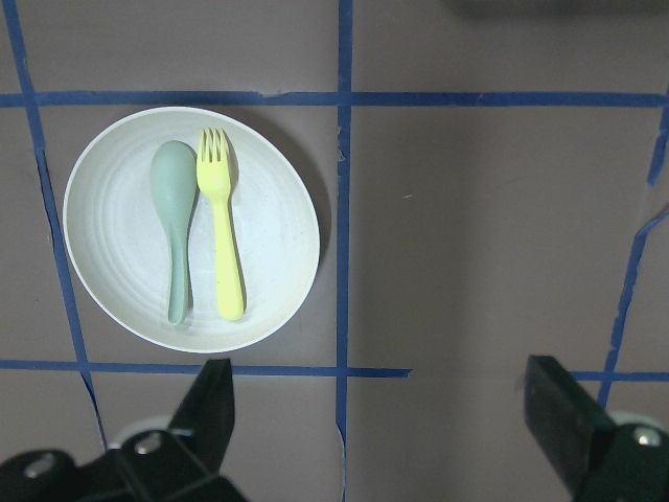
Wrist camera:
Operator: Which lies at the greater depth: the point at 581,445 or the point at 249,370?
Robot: the point at 249,370
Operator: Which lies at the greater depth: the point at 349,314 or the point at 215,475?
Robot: the point at 349,314
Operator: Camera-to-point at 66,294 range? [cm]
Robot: 42.6 cm
